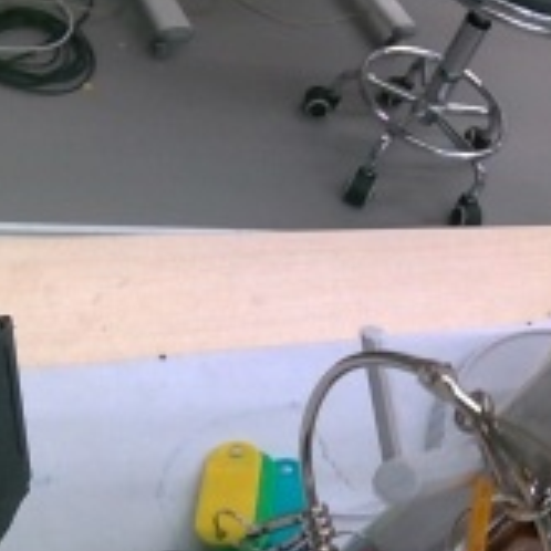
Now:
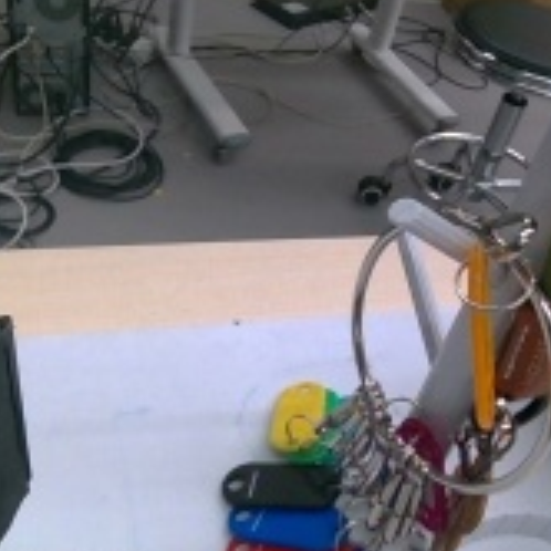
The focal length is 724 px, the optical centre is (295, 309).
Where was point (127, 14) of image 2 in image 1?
out of view
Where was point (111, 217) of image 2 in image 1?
[33, 112]
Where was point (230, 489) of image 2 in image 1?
out of view
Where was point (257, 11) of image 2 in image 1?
out of view
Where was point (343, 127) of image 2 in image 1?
[294, 26]
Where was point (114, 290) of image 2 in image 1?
[18, 300]
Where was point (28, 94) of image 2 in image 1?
out of view
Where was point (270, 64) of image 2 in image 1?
out of view
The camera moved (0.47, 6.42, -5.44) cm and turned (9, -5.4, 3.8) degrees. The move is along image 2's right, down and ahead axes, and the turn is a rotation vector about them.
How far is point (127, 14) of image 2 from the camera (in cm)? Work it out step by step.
In image 1: out of view, so can't triangulate
Depth ≈ 191.1 cm
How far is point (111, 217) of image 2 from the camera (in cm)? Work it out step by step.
In image 1: (33, 112)
Lens distortion: small
Without the rotation = (33, 112) rotated by (-9, 5.4, -3.8) degrees = (106, 248)
Parallax in y = 248 - 217 = 31 px
Pixels from centre = 248 - 309 = -61 px
Depth = (focal length × move down - pixels from centre × move ahead) / parallax = (724 × 6.42 - (-61) × (-5.44)) / 31 = (4648.08 - 331.84) / 31 = 4316.24 / 31 = 139.2 cm
